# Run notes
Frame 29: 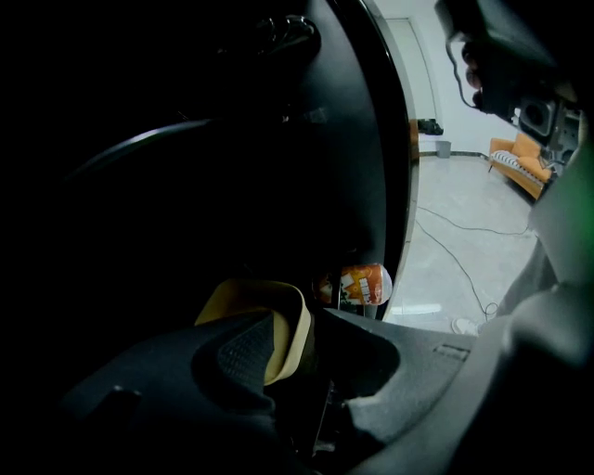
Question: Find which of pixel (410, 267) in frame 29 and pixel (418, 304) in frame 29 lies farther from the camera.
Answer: Pixel (410, 267) in frame 29 is further away.

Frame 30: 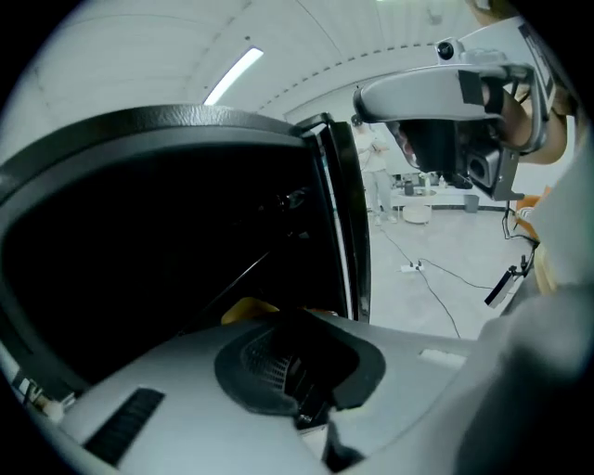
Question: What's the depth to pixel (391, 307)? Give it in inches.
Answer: It's 35.5 in away.

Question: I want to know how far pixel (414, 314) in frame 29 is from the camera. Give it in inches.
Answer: Roughly 22.8 in from the viewpoint.

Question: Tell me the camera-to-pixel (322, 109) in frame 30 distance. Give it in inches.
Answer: Approximately 91.7 in.

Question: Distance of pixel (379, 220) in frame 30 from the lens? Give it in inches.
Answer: 91.3 in.

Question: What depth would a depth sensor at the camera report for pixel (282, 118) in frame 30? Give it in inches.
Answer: Somewhere near 105.0 in.

